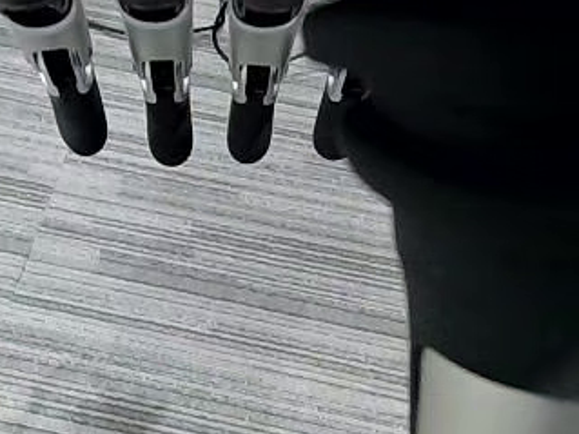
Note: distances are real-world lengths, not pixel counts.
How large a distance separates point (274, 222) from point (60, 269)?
0.27 m

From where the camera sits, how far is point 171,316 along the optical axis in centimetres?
64.7

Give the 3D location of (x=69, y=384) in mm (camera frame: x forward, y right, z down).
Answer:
(589, -240, 182)

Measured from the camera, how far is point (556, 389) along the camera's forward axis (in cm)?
7.2

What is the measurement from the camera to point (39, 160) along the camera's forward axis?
0.73m

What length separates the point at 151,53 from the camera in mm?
168

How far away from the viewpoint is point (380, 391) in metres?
0.64

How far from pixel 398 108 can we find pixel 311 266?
641 mm

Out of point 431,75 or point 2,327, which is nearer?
point 431,75

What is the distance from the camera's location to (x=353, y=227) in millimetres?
740

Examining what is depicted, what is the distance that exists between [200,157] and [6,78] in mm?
296

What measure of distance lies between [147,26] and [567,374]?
12.8 cm

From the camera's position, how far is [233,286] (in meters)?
0.68

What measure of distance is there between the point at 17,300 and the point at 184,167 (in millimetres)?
267

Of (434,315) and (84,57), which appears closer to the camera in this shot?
(434,315)

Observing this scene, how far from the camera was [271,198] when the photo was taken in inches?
29.34

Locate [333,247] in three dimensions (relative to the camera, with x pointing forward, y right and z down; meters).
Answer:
(0.722, 0.053, 0.040)

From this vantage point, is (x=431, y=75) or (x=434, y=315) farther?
(x=434, y=315)

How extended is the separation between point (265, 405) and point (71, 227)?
0.32 metres

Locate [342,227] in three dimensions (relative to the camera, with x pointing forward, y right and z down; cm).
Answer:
(73.8, 6.6, 1.5)

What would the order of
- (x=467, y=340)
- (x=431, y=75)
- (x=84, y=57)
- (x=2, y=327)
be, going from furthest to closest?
(x=2, y=327)
(x=84, y=57)
(x=467, y=340)
(x=431, y=75)

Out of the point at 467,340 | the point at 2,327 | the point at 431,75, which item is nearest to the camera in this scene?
the point at 431,75

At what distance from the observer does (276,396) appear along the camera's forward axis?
61.6cm
